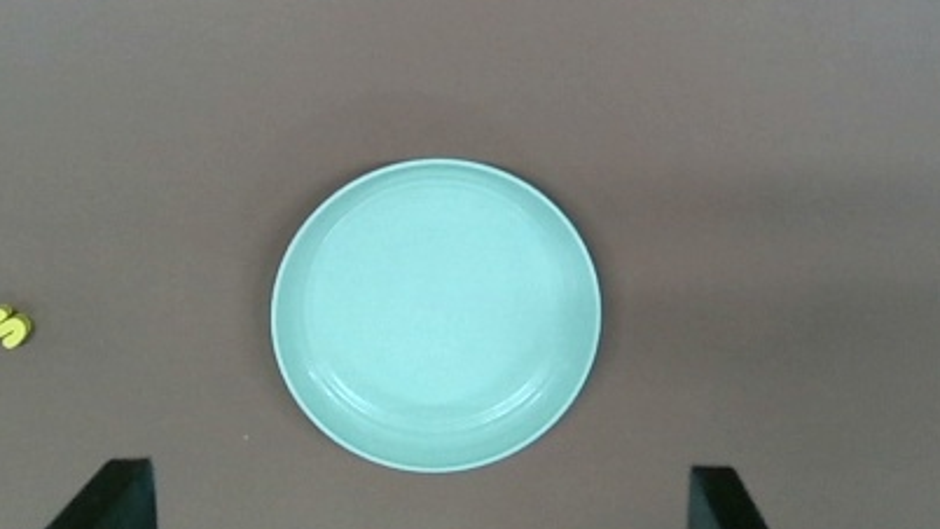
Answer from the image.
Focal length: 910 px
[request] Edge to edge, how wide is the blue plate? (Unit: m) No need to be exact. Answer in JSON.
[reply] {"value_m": 0.20}
